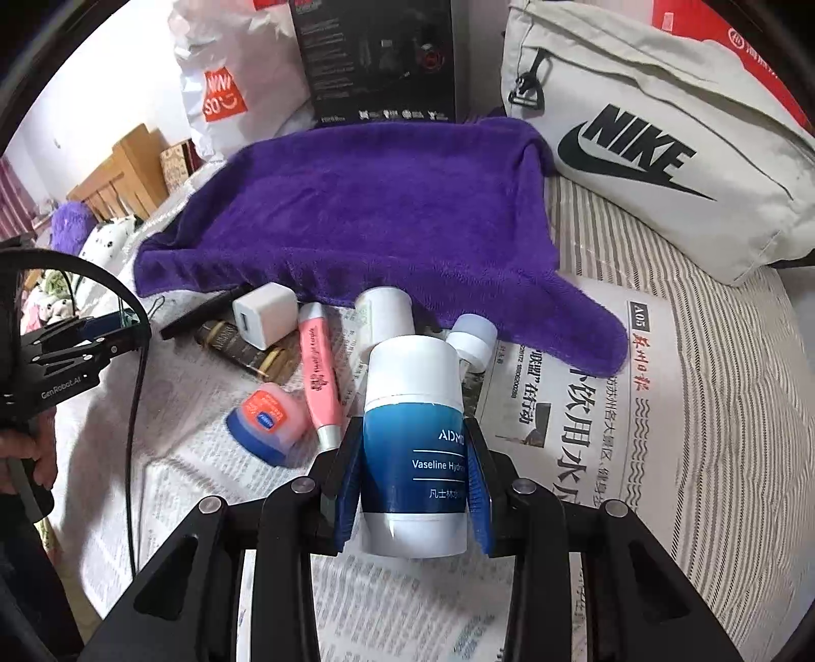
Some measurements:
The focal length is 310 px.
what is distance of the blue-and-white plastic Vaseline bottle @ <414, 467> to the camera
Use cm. approximately 8 cm
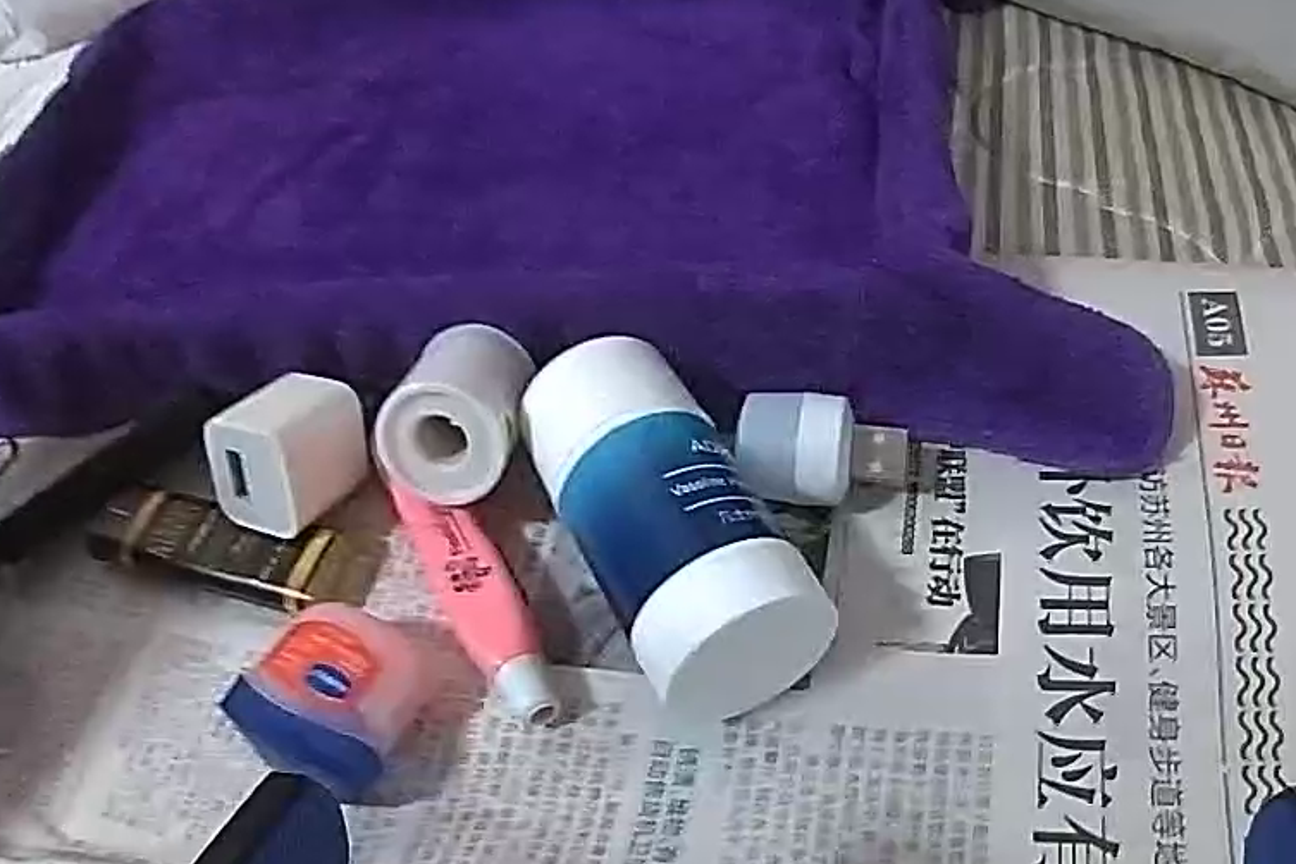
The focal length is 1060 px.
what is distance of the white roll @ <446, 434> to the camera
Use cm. approximately 22 cm
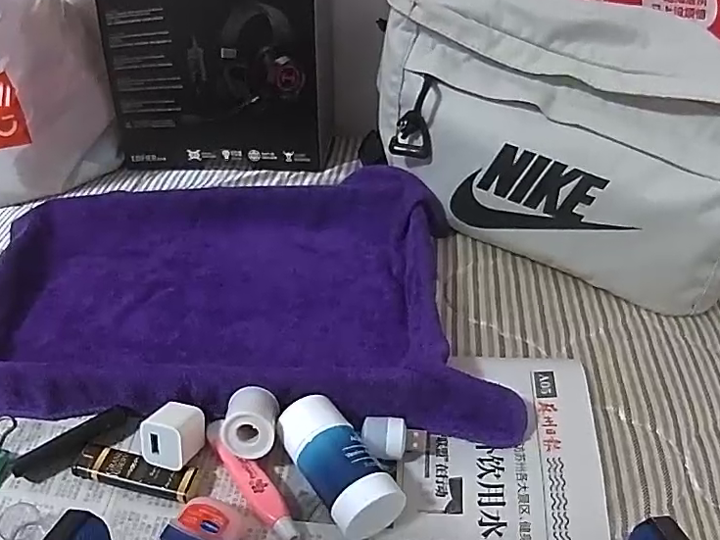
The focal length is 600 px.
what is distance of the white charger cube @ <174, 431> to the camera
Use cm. approximately 30 cm
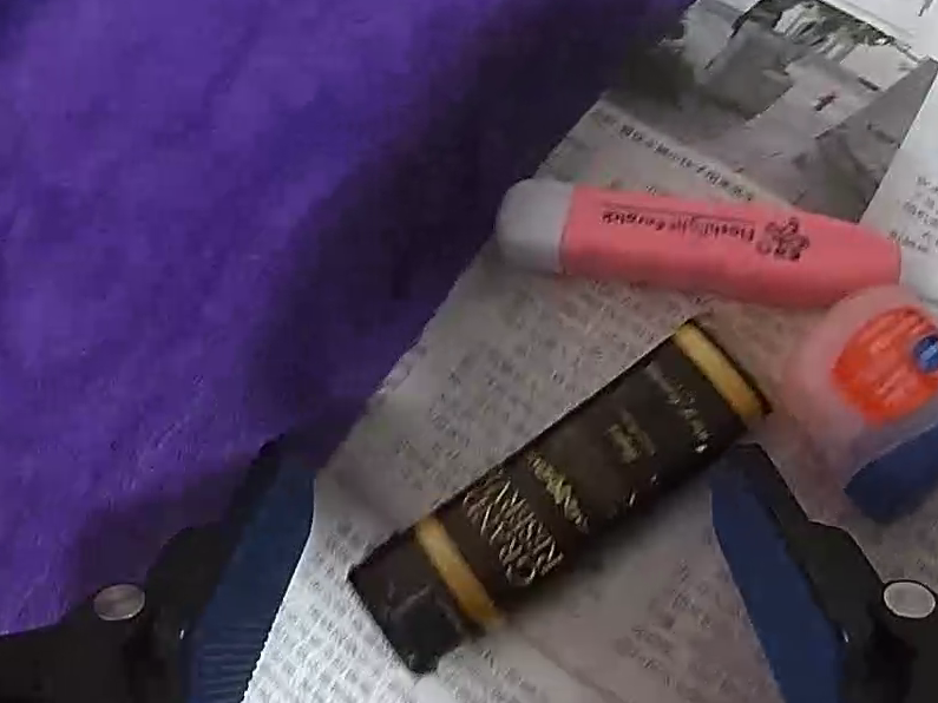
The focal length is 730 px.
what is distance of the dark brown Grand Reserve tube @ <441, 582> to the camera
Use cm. approximately 11 cm
